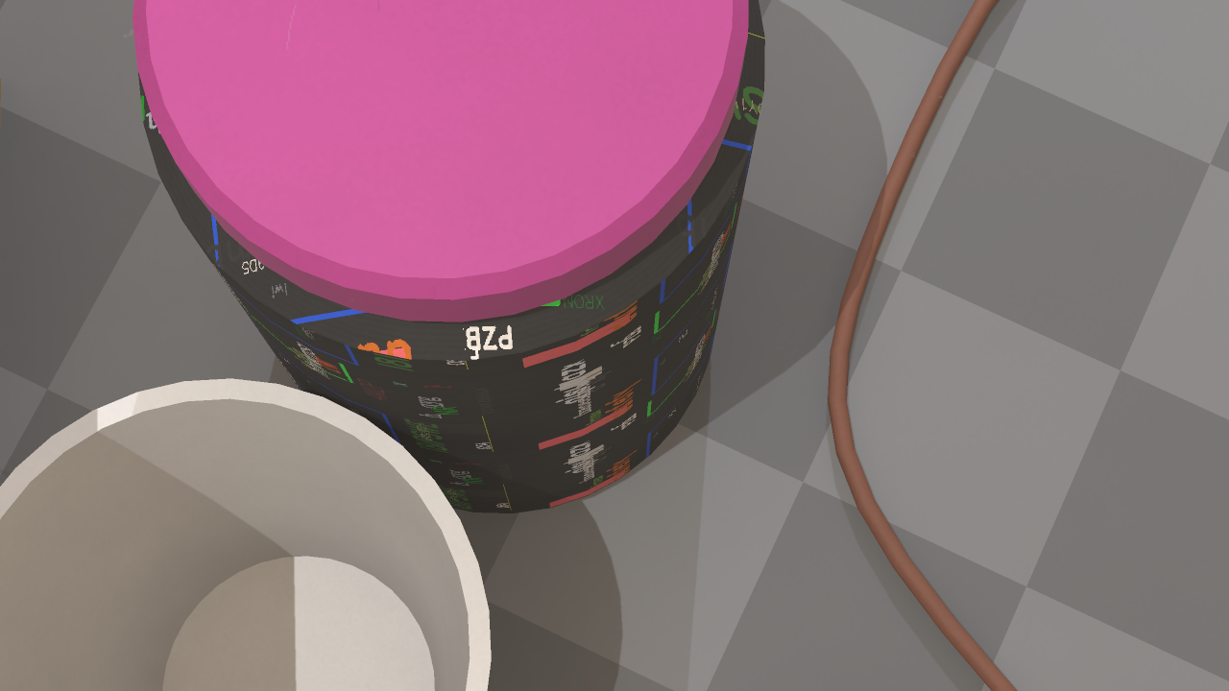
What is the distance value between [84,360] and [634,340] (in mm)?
152

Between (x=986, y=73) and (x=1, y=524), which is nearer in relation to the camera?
(x=1, y=524)

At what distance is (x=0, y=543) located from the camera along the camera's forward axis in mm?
307

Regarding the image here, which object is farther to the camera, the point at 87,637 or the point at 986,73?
the point at 986,73

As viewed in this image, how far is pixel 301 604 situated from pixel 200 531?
0.033 meters

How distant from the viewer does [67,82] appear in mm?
412

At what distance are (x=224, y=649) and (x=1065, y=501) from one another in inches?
6.11

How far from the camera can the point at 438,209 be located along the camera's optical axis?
247mm

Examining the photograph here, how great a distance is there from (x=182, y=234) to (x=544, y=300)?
16.7cm

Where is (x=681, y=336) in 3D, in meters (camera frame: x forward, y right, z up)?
(0.313, 0.010, 0.001)

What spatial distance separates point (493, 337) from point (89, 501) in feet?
0.302

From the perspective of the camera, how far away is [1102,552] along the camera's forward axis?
0.392 meters

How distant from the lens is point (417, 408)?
0.296 meters

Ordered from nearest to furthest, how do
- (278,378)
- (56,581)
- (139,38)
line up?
(139,38)
(56,581)
(278,378)

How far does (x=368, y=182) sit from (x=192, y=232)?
0.031 meters

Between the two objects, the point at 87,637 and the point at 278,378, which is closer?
the point at 87,637

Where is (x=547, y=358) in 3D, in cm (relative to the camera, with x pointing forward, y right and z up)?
(27.2, -0.8, -0.2)

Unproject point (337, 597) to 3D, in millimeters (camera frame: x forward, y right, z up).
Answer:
(386, -50, -45)

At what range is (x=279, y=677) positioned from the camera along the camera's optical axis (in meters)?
0.383

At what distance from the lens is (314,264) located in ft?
0.810

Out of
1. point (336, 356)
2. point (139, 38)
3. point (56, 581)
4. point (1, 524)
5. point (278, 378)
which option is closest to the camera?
point (139, 38)

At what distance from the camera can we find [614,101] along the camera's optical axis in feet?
0.821

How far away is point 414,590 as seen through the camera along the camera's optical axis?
14.37 inches
